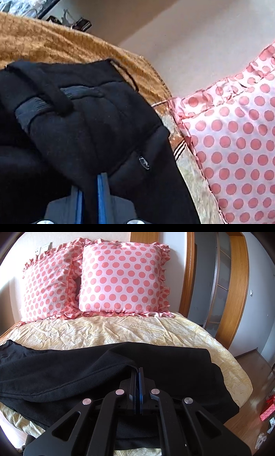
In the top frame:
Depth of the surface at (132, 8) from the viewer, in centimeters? Around 72.2 centimeters.
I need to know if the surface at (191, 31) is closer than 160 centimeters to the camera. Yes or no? Yes
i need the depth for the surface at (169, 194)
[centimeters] Roughly 20.1 centimeters from the viewpoint.
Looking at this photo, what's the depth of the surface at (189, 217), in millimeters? The depth is 215 millimeters.
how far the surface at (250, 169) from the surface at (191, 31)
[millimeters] They're about 420 millimeters apart.
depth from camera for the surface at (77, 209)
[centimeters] 9.2 centimeters or so.
